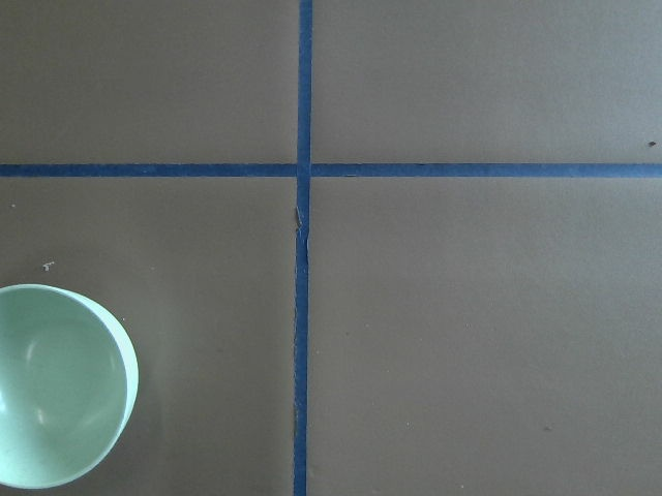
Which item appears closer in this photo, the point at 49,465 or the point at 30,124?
the point at 49,465

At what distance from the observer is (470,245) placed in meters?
0.360

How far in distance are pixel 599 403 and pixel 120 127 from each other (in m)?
0.419

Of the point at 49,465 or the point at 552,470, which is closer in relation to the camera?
the point at 49,465

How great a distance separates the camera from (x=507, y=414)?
0.358 m

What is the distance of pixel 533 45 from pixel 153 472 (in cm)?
43.5

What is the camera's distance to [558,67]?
0.357 metres

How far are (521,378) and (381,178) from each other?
0.184 meters

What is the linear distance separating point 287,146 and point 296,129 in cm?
1.4

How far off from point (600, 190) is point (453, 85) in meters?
0.135

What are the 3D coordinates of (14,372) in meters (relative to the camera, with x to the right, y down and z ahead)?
(-0.239, 0.095, 0.358)

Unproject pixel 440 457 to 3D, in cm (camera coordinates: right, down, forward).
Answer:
(8.1, 15.9, 36.0)

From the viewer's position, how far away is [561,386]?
357 millimetres

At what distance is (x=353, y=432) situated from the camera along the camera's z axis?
36.3 cm

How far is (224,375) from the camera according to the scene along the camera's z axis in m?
0.367

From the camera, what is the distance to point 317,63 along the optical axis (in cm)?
36.4

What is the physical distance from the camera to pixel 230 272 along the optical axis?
1.203ft

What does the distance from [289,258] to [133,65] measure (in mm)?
192

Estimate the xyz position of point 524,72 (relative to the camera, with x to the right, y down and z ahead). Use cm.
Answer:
(14.4, -13.0, 35.8)

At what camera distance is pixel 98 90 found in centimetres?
37.0
